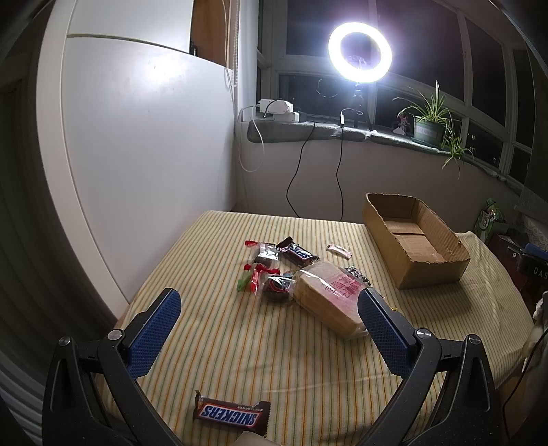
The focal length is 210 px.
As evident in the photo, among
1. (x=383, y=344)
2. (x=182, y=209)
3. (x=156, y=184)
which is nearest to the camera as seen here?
(x=383, y=344)

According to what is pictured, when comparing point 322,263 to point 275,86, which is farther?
point 275,86

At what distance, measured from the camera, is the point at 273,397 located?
17.2 cm

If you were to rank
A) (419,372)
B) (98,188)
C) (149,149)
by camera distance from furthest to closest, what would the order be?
(149,149)
(98,188)
(419,372)

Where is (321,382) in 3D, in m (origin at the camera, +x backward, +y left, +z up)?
(-0.186, -0.057, -0.173)

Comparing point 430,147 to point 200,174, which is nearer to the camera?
point 200,174

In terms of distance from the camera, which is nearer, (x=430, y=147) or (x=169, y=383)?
(x=169, y=383)

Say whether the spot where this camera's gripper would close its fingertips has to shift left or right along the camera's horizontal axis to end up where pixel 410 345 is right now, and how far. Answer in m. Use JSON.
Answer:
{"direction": "right", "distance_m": 0.051}

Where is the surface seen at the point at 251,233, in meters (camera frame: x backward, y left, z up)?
(-0.439, 0.040, -0.011)

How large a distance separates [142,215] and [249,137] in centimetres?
51.7

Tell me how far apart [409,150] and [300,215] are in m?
0.512

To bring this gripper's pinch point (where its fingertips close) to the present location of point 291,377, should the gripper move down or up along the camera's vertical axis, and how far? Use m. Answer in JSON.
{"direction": "down", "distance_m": 0.133}

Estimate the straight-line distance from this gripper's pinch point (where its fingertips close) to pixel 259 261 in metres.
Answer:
0.197

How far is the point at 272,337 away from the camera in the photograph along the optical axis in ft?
0.784

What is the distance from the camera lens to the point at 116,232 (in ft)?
0.846

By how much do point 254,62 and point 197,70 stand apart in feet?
1.829

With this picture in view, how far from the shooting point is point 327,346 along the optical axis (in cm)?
22.6

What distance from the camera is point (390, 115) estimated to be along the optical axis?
3.761ft

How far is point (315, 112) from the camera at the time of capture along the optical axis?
1308mm

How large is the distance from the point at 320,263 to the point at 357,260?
0.373 feet

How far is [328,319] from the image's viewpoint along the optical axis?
23.2 cm

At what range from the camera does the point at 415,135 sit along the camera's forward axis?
26.55 inches

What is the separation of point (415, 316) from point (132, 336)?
0.350m

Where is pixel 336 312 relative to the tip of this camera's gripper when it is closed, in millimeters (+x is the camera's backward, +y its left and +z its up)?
(-95, -78, -64)

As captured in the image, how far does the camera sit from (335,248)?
1.285 ft

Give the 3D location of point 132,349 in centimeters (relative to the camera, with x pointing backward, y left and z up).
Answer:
(-5.5, 5.1, -4.5)

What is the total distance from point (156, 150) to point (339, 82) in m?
1.367
